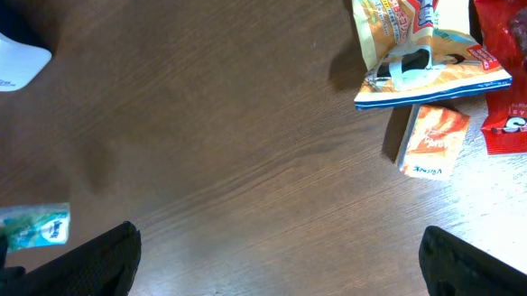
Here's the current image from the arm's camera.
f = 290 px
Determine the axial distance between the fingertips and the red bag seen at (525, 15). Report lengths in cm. 21.4 cm
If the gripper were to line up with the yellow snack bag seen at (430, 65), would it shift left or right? right
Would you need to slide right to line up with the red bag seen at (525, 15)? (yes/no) yes
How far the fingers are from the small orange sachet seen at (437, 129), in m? 0.266 m
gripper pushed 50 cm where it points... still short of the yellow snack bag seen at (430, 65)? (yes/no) no
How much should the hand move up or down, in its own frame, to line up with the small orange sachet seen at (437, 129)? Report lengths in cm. 5.1 cm down
